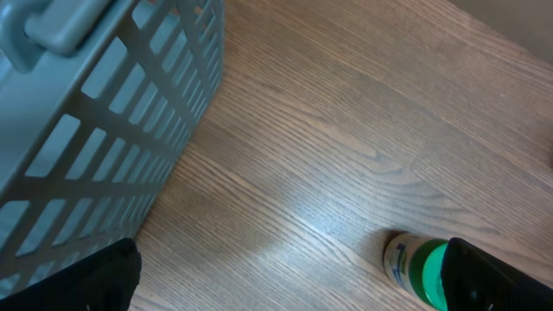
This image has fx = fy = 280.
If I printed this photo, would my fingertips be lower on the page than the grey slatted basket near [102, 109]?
Yep.

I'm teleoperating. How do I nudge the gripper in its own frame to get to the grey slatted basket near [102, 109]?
Left: 2.8 in, up: 1.5 in and forward: 1.6 in.

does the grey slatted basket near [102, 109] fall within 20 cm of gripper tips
yep

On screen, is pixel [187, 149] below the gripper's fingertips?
Nope.

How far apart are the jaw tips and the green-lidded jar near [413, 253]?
9.3 in.

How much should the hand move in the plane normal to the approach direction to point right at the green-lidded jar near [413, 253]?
Right: 5.4 in and down: 5.4 in.

